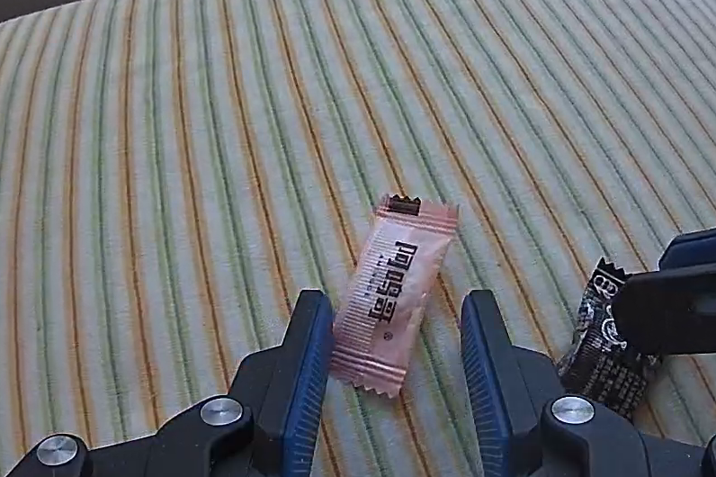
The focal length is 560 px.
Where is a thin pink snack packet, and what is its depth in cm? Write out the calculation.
Pixel: (380, 315)
Endpoints: (352, 277), (425, 303)
Span in the image = sqrt((425 - 352)**2 + (303 - 277)**2) = 77 px
Physical span ~ 1.9 cm
Depth = focal length * physical span / span in the image = 560 * 1.9 / 77 = 13.8 cm
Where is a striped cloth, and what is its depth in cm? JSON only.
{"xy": [125, 181], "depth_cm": 14.7}
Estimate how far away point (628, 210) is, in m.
0.153
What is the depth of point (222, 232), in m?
0.140
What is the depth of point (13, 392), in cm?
10.5
